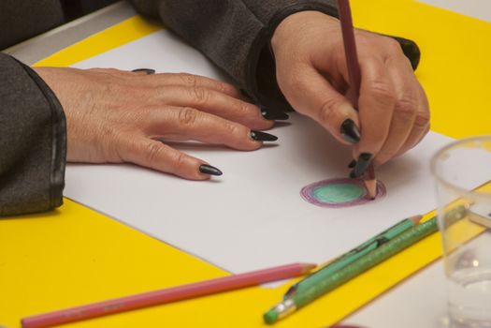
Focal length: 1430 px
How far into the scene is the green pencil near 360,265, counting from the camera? 37.0 inches
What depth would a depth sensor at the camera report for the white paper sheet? 41.1 inches
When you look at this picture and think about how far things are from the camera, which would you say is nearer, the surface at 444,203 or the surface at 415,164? the surface at 444,203
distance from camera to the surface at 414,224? 38.4 inches
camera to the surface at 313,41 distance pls 43.1 inches
